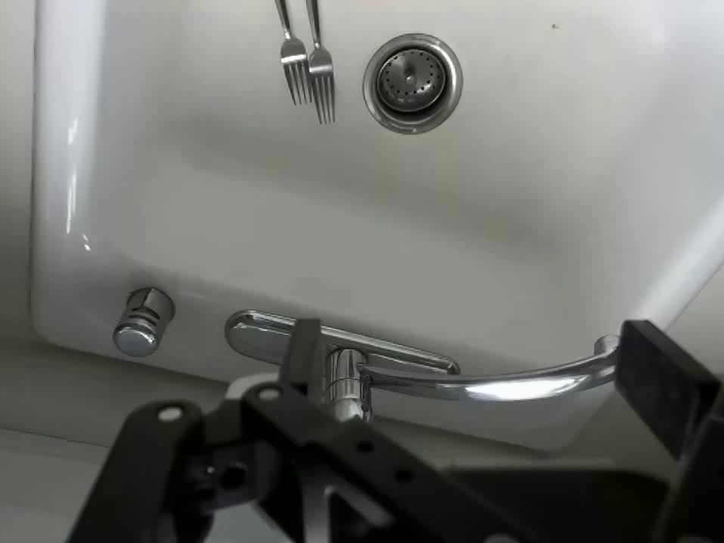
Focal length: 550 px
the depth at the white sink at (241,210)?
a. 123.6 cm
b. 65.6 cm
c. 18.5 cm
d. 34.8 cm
b

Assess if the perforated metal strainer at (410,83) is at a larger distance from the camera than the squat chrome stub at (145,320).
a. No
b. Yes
b

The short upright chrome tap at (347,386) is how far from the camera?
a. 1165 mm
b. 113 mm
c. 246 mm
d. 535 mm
d

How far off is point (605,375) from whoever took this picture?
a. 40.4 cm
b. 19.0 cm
a

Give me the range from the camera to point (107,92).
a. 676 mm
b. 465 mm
b

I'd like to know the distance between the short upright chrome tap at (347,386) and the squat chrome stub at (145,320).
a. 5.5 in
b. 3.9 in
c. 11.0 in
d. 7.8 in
d

